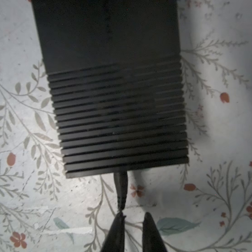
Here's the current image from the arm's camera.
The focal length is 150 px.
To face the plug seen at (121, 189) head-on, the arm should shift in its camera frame up.
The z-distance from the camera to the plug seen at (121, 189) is 98 millimetres.
